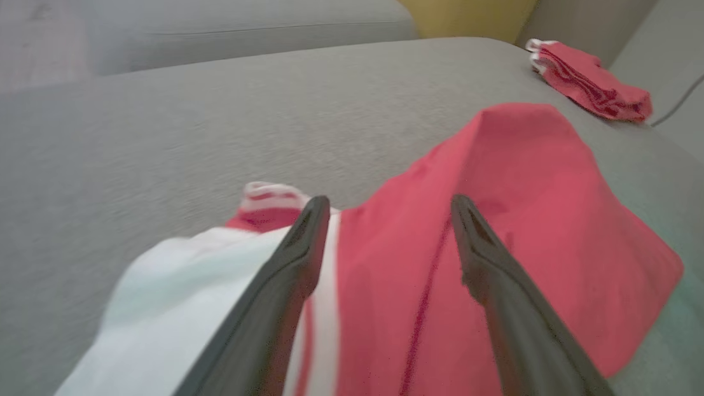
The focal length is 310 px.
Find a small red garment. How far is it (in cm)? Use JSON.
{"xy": [570, 69], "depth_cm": 41.0}
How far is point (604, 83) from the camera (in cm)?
40.5
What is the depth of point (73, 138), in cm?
18.7
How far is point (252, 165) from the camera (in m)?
0.200
